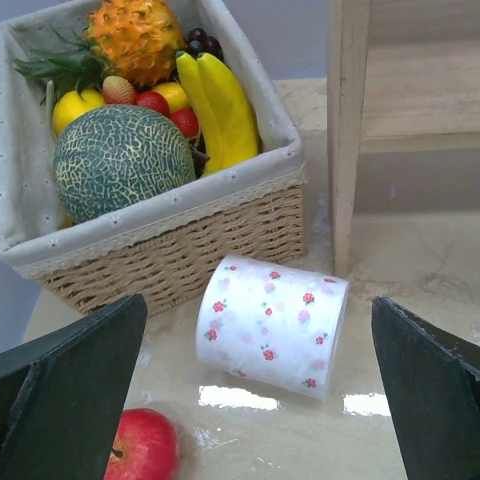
(1) Moving the red apple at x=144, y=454 toward the basket at x=159, y=247: up or down, as seen in the picture?
Solution: up
(2) So in this shot, is the roll right or left of the red fruit at x=184, y=119?
Solution: right
(3) In the wrist camera image, does the basket at x=159, y=247 need to be moved right or left to be at the roll?
Solution: right
(4) Hey, is the red apple off to the left of your fingertips? Return a boolean.
Solution: true
